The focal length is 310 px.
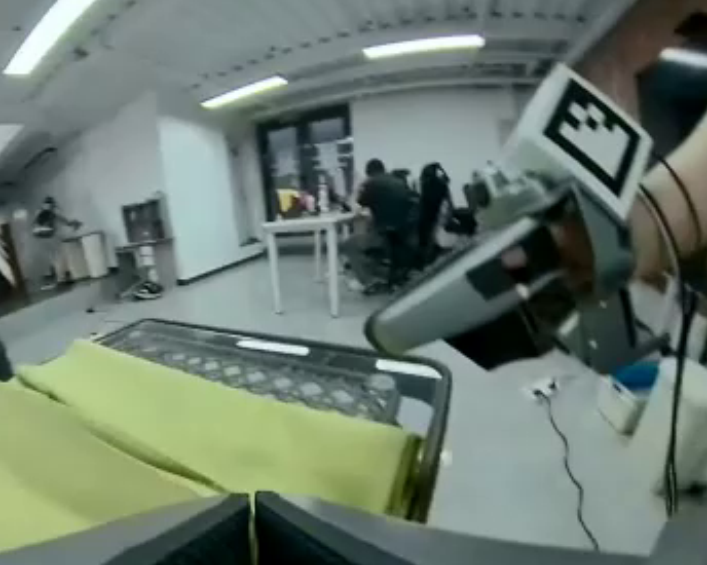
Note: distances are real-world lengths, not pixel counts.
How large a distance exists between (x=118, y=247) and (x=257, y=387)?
4.411 m

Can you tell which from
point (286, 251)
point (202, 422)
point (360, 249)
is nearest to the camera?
point (202, 422)

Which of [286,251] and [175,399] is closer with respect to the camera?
[175,399]

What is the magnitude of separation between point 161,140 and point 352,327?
3.408 m

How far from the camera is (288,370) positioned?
0.393 metres

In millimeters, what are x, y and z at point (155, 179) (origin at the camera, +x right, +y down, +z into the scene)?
(-2465, -1475, 3486)

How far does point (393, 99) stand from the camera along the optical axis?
5.044 metres

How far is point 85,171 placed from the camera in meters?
3.606

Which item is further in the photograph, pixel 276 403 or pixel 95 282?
pixel 95 282

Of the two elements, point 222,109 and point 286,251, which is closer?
point 222,109

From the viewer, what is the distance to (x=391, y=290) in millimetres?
3078

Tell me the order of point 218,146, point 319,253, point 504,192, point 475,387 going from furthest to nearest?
point 218,146 → point 319,253 → point 475,387 → point 504,192

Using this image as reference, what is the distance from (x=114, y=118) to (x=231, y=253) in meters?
2.732

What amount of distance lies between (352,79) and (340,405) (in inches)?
208.31

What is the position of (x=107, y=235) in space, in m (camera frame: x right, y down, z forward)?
(-3.652, -0.913, 3.804)

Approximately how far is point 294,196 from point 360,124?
315.4 centimetres

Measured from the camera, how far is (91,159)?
11.599ft

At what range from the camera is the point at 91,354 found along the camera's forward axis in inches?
14.35

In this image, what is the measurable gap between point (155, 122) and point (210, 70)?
0.968m

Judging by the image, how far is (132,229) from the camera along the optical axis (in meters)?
3.651

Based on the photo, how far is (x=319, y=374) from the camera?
1.257 ft

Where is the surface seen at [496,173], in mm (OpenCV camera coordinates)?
(95, -72, 208)

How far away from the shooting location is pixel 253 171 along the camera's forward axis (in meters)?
5.597
